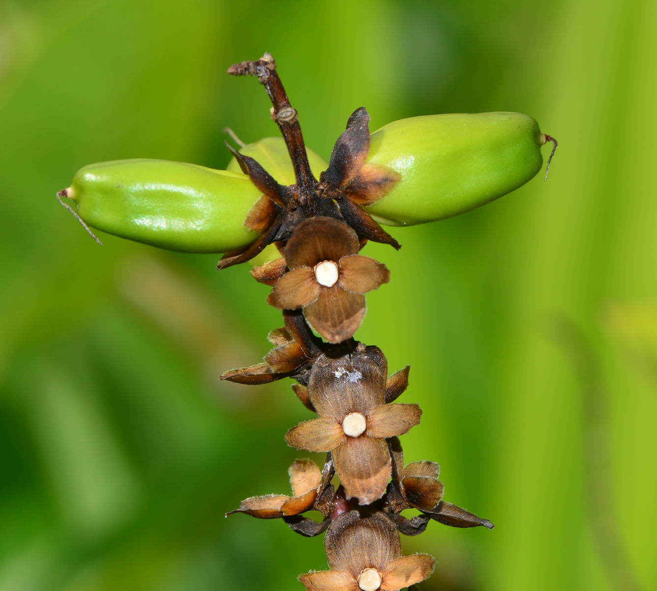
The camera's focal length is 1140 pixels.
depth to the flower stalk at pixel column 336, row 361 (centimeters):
14.4
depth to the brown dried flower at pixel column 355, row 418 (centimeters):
14.1
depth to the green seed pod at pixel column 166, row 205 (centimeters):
14.3
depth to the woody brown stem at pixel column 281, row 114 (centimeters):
13.9
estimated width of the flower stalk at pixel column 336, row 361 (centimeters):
2.3
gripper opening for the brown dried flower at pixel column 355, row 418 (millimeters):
17
